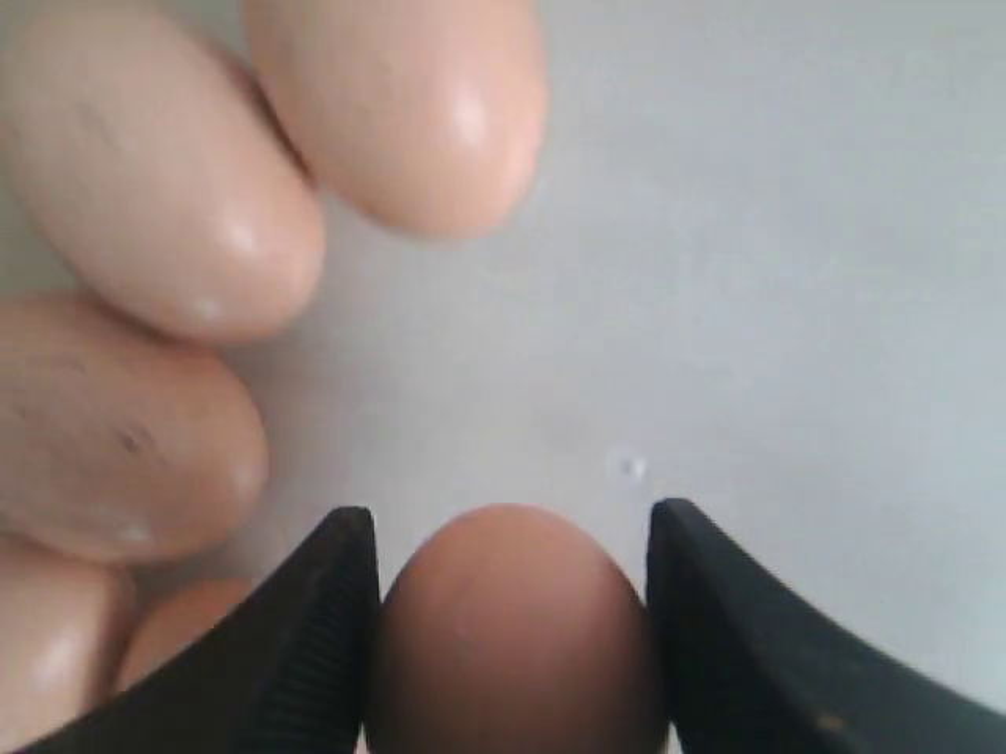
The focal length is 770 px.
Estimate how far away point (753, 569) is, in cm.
9.3
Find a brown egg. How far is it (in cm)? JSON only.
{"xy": [514, 647], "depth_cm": 9.3}
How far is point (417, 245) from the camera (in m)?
0.163
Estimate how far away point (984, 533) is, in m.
0.162
